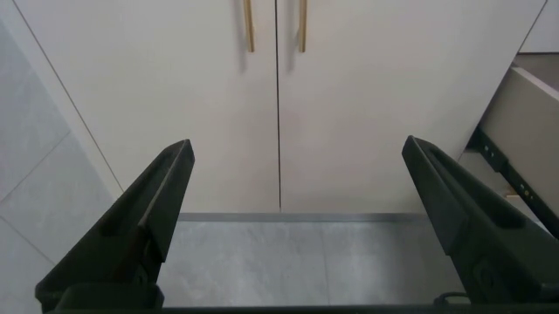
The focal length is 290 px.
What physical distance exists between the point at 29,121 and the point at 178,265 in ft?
1.560

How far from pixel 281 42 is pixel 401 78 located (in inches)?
8.69

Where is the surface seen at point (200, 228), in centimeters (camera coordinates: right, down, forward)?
(-22.8, 19.8, 83.4)

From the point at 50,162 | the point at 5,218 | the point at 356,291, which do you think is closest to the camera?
the point at 5,218

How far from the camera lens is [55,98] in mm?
532

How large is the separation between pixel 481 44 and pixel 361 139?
0.256m

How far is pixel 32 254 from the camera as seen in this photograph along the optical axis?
1.651 ft

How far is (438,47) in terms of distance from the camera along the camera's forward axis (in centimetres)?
45.6

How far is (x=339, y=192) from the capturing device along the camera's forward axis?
2.299 ft

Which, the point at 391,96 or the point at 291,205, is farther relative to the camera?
the point at 291,205

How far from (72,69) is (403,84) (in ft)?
1.939

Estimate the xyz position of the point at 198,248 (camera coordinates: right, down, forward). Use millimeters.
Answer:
(-222, 243, 793)

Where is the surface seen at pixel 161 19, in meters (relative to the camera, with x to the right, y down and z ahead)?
(-0.180, -0.221, 0.431)

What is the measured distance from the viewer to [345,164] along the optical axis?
63.6 centimetres

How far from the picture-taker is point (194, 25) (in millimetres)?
437

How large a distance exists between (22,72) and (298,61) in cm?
46.8

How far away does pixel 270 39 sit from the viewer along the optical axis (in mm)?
451

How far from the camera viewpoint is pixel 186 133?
0.582 metres

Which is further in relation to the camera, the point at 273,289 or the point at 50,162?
the point at 273,289

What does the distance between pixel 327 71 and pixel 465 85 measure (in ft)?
0.834

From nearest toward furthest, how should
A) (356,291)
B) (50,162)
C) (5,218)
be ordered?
(5,218)
(50,162)
(356,291)

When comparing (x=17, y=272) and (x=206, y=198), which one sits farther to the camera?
(x=206, y=198)

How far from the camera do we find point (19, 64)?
467 mm
